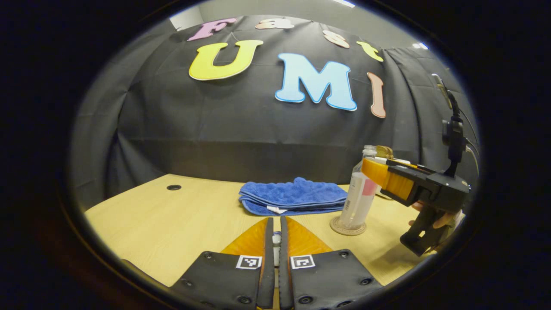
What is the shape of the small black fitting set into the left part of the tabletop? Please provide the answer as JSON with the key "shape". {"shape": "round"}
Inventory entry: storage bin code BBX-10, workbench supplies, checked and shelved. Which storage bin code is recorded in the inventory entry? Bin code BBX-10
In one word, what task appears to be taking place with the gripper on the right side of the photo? Grasping
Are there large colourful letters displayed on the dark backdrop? Yes, large colourful letters are displayed on the dark backdrop.
Estimate the camera's range to the spot at pixel 304,78. Give it in cm. Roughly is fine. Around 51cm.
What distance separates the folded blue towel at 292,198 from the bottle at 359,198, in cm? Roughly is fine. Around 19cm.
does the camera sit more than 34cm from the bottle at 359,198
Yes or no? No.
